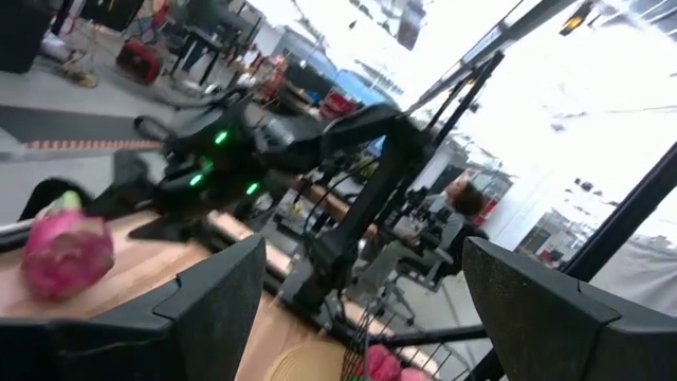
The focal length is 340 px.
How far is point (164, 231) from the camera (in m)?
0.429
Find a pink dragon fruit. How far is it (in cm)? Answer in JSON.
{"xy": [69, 259], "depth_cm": 37.5}
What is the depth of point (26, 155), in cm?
196.8
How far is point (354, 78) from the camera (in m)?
5.281
